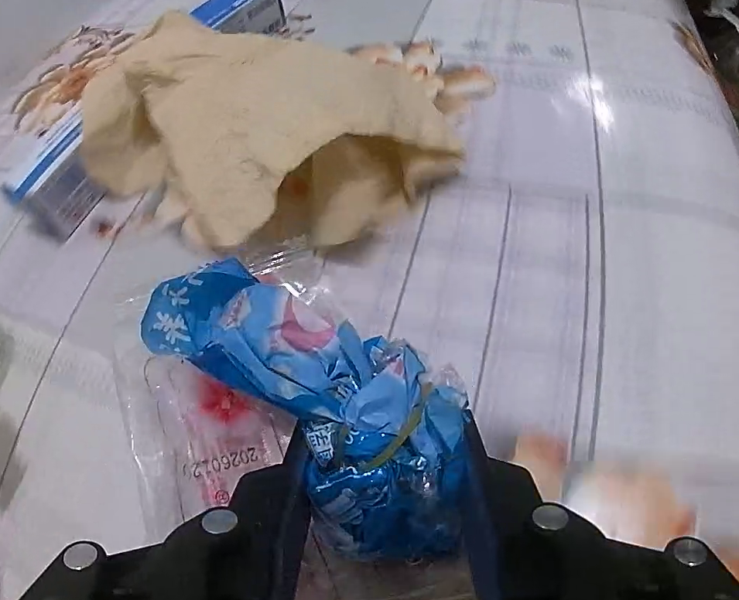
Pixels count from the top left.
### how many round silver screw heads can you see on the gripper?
there are four round silver screw heads on the gripper.

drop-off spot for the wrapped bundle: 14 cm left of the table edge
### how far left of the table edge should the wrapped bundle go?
it should go 14 cm left of the table edge.

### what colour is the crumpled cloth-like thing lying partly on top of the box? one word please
tan

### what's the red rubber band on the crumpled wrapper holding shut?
the band is actually yellowish, not red, and it's holding the bunched-up blue wrapper closed.

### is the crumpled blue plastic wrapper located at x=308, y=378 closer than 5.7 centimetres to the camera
no

